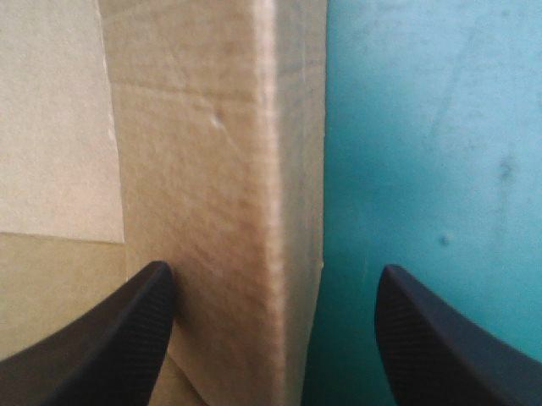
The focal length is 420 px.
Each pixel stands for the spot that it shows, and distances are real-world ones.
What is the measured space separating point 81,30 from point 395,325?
0.180 metres

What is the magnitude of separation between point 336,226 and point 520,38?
10.4 cm

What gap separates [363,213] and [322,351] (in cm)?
7.4

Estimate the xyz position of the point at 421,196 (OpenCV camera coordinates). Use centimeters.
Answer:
(6.5, 0.6, 18.2)

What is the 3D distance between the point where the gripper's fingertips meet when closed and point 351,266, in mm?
82

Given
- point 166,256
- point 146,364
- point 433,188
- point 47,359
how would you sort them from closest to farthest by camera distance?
1. point 47,359
2. point 146,364
3. point 166,256
4. point 433,188

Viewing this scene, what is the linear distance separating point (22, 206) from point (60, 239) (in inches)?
1.01

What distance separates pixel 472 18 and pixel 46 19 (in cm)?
18.3

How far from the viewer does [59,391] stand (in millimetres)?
61

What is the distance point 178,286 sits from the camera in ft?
0.428

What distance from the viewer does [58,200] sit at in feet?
0.704

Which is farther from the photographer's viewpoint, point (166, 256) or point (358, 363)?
point (358, 363)

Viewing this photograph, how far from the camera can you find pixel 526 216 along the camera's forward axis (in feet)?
0.571

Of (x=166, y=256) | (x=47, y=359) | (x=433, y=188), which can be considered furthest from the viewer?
(x=433, y=188)

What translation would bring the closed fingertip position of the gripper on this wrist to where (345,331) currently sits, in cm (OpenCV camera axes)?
(3.5, 4.0, 8.1)

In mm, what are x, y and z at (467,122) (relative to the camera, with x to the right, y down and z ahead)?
(80, -25, 171)

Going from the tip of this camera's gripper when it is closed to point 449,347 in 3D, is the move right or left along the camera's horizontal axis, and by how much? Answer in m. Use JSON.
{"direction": "right", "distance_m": 0.032}

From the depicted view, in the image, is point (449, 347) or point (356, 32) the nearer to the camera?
point (449, 347)

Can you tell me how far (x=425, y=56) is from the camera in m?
0.170

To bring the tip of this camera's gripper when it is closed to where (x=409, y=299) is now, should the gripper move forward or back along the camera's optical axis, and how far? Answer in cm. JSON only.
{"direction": "back", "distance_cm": 2.5}

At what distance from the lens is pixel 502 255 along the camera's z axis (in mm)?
179

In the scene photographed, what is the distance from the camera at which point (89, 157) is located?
8.14 inches

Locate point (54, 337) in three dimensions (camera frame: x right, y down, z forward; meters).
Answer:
(-0.041, 0.029, 0.080)

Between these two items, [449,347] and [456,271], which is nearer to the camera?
[449,347]

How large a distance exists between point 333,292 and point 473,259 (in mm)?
64

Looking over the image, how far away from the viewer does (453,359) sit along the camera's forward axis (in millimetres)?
76

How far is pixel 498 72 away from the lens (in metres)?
0.165
